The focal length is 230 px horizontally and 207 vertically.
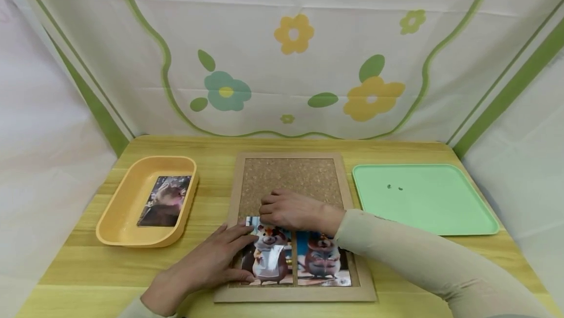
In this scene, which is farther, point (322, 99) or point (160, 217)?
point (322, 99)

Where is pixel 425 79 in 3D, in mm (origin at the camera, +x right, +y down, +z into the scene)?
(355, -218, 564)

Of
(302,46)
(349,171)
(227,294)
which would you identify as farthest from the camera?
(349,171)

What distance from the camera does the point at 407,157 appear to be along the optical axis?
672mm

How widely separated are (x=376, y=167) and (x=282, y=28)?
1.488 ft

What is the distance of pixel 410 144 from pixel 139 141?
0.858 metres

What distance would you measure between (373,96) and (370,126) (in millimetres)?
114

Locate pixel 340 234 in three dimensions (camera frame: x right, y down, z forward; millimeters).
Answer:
(100, 144, 385)

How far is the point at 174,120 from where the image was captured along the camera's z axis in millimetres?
679

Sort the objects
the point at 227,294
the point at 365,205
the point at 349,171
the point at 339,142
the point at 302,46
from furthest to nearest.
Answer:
the point at 339,142
the point at 349,171
the point at 365,205
the point at 302,46
the point at 227,294

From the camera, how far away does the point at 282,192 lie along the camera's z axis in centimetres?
48.3

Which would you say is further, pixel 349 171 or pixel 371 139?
pixel 371 139

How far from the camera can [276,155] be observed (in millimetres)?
654

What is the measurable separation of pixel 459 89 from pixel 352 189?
1.304 ft

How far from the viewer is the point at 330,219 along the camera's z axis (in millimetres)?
419

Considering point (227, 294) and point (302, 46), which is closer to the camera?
point (227, 294)

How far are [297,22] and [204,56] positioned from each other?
0.223 m

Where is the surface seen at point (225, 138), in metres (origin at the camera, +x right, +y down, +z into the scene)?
(-0.177, -0.072, 0.710)

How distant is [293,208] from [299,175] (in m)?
0.183

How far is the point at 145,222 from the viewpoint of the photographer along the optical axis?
1.694 ft

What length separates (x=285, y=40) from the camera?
1.563 feet

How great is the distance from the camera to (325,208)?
1.396 ft

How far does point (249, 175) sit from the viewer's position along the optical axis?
0.609 meters
